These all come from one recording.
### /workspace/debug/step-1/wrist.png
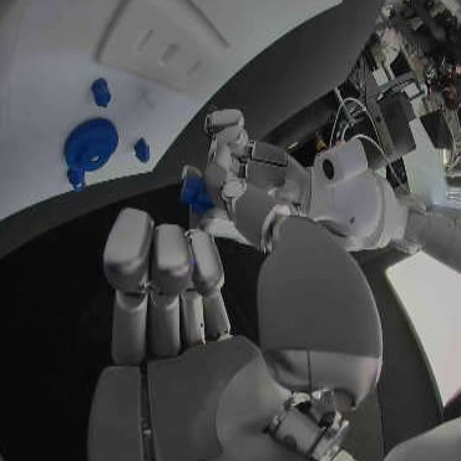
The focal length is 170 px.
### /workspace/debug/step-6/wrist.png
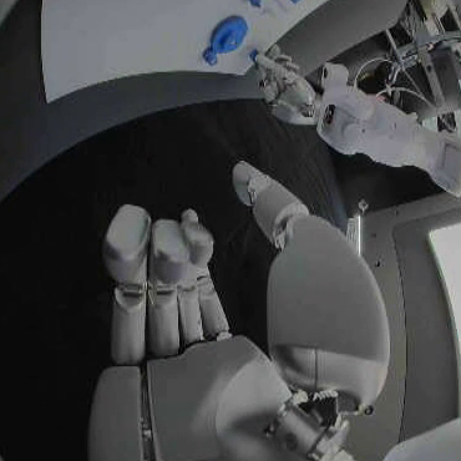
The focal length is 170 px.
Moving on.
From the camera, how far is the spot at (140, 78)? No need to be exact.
7 inches.
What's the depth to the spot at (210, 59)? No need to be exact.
9 inches.
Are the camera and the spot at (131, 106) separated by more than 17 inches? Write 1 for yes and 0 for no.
0
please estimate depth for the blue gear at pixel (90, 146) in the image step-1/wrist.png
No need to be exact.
5 inches.
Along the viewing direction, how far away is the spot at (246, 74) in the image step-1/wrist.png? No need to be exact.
9 inches.
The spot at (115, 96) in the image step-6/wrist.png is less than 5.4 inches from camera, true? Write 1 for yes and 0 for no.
0
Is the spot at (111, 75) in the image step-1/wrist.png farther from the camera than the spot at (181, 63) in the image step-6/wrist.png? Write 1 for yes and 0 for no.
0
